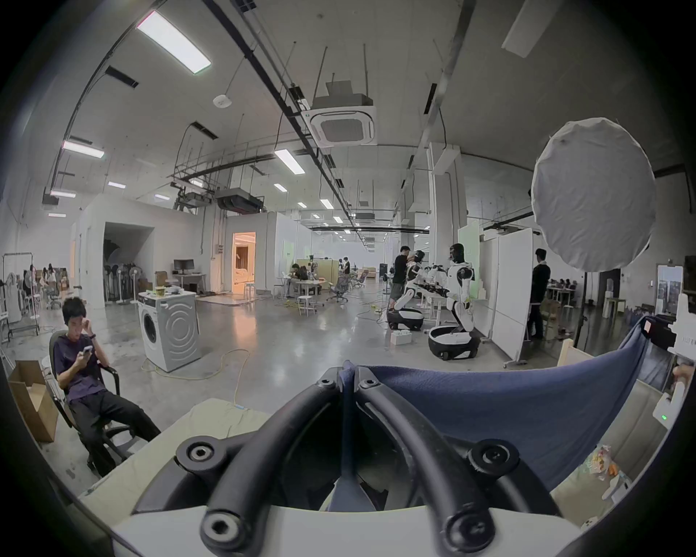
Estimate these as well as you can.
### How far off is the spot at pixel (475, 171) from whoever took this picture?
Maybe 5.46 m.

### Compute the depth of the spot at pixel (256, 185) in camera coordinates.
Estimated at 6.41 m.

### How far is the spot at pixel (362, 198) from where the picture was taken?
The depth is 7.66 m.

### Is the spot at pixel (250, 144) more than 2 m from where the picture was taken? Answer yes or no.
Yes.

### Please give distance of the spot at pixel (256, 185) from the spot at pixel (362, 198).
About 4.01 m, straight-line.

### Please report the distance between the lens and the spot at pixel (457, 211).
I'd estimate 5.22 m.

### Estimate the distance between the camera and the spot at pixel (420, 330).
About 3.64 m.

